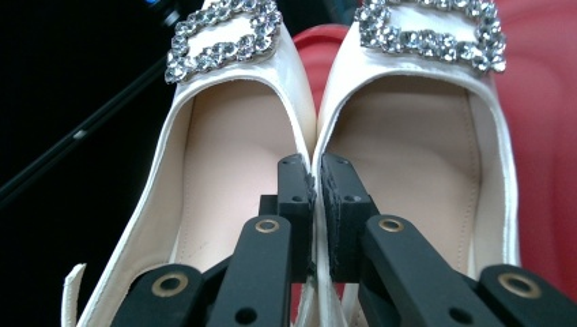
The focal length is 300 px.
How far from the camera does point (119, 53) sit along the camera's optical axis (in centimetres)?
61.7

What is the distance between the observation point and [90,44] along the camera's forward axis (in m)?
0.59

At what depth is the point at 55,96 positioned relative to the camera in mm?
588

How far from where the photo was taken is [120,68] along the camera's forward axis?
2.051ft

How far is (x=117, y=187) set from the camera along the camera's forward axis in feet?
2.24

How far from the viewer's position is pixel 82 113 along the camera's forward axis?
616mm

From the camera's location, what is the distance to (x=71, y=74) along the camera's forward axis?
0.59 m

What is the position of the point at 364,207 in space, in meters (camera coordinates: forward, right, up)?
(0.073, 0.019, -0.011)

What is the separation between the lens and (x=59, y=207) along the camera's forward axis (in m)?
0.64

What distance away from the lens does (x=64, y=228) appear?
25.80 inches
